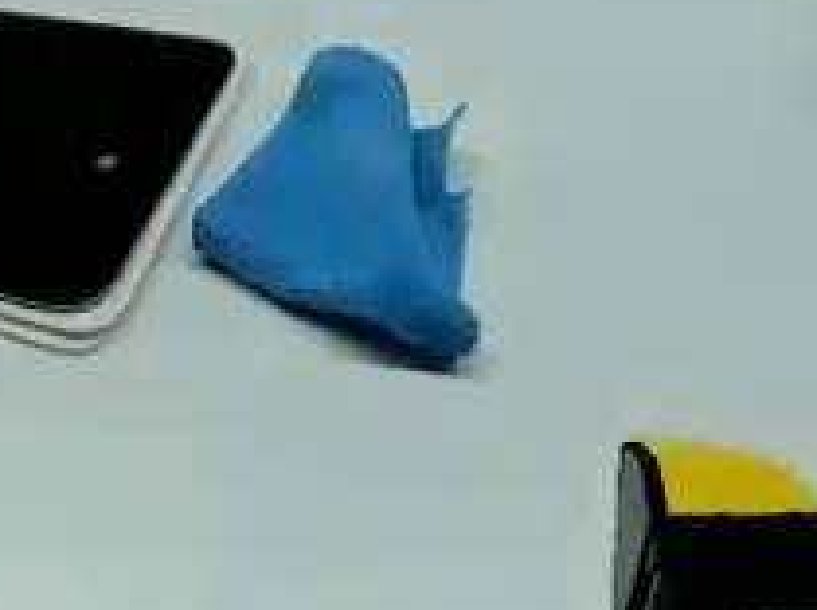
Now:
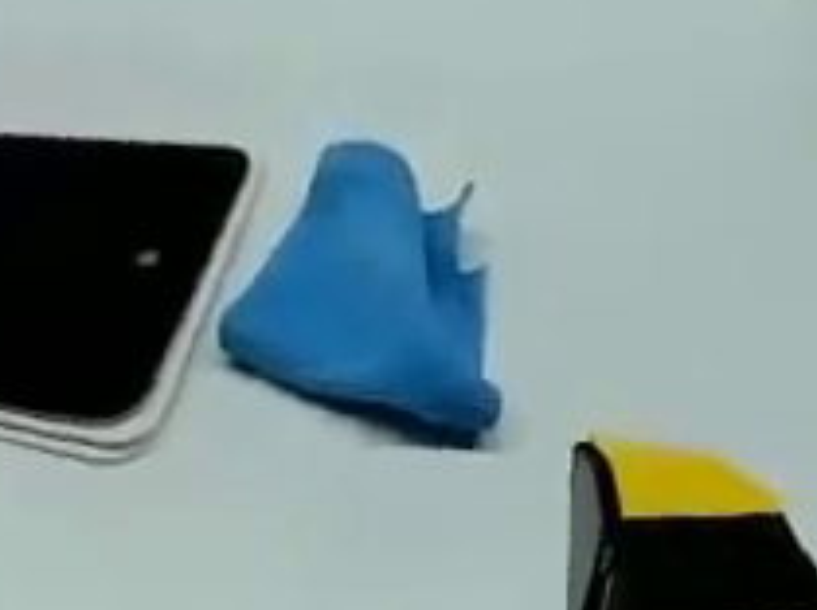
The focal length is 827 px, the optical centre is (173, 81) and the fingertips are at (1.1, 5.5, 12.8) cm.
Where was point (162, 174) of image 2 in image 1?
[142, 63]
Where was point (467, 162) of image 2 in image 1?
[460, 82]
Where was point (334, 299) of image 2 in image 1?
[315, 204]
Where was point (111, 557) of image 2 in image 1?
[67, 454]
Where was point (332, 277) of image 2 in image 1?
[315, 182]
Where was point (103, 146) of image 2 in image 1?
[84, 29]
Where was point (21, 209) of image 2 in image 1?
out of view
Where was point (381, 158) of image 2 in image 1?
[373, 66]
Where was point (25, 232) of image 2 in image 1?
out of view
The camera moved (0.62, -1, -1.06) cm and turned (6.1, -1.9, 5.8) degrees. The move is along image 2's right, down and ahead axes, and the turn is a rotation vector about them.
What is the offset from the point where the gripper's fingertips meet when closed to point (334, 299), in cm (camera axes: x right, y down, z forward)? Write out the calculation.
Same point in image 1: (315, 204)
Lens distortion: small
With the camera's turn undone = (315, 204) rotated by (-6.1, 1.9, -5.8) degrees = (363, 280)
Parallax in x = 363 - 334 = 29 px
Pixels from centre = 363 - 173 = 190 px
Depth = (focal length * move right - pixels from centre * move ahead) / parallax = (827 * 0.62 - 190 * (-1.06)) / 29 = (512.74 - (-201.4)) / 29 = 714.14 / 29 = 24.6 cm
Right of the camera ~ 5.0 cm
Down from the camera ~ 6.7 cm
From the fingertips = (right, down, depth) - fingertips = (5.0, 6.7, 24.6) - (1.1, 5.5, 12.8) = (3.9, 1.2, 11.8) cm
Between the fingers? no
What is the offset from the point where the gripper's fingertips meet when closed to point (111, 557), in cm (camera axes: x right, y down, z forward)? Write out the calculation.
Same point in image 1: (67, 454)
Lens distortion: too large to triangulate
Depth ~ 19.1 cm
Right of the camera ~ -1.6 cm
Down from the camera ~ 12.5 cm
From the fingertips = (right, down, depth) - fingertips = (-1.6, 12.5, 19.1) - (1.1, 5.5, 12.8) = (-2.7, 7.0, 6.3) cm
Between the fingers? no
